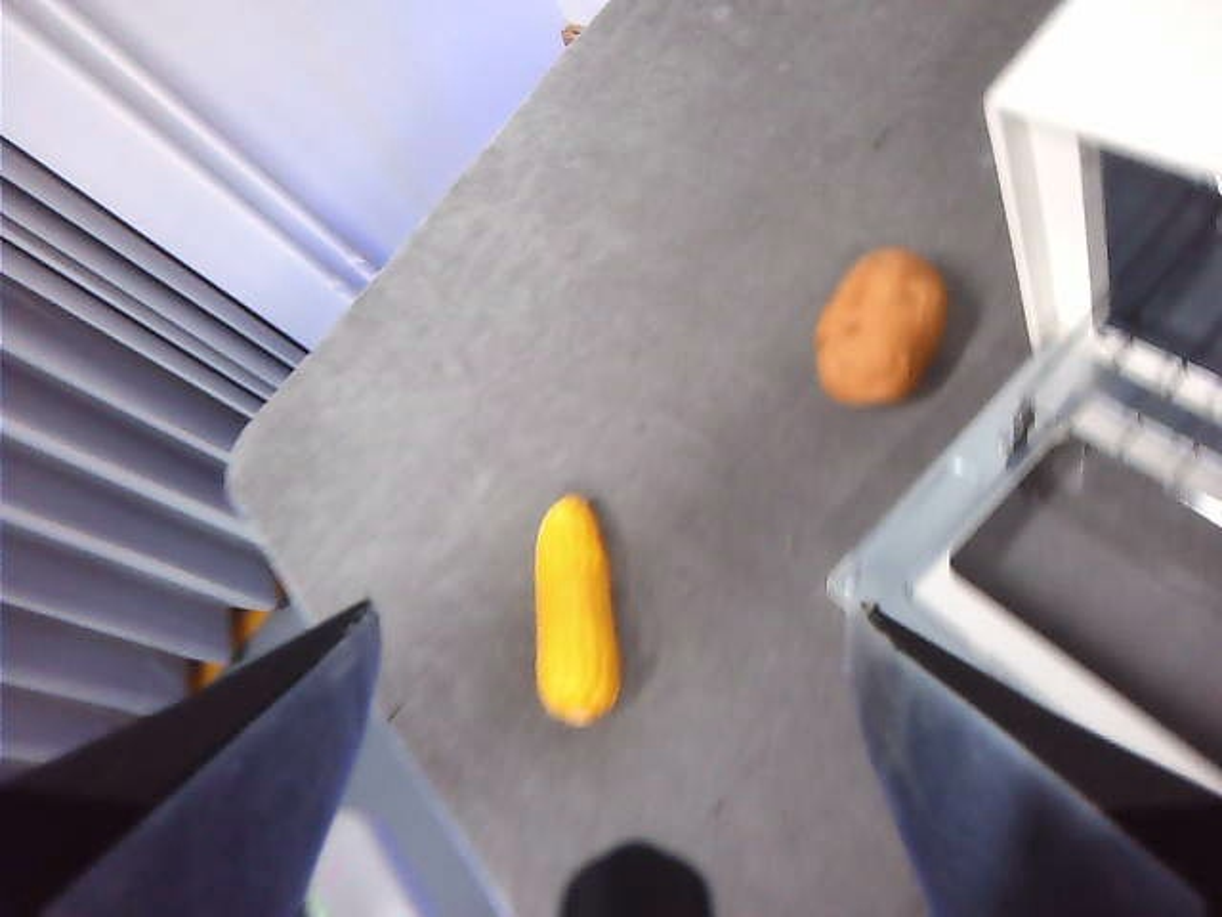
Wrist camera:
If the items were listed from top to bottom as they appear in the image, would the yellow corn cob come before the orange-brown potato?
=> no
Should I advise someone starting from the orange-brown potato to search to the right in the image for the yellow corn cob?
=> no
If objects were handed over in order from the top of the image to the bottom, which of the orange-brown potato or the yellow corn cob would be handed over last?
=> the yellow corn cob
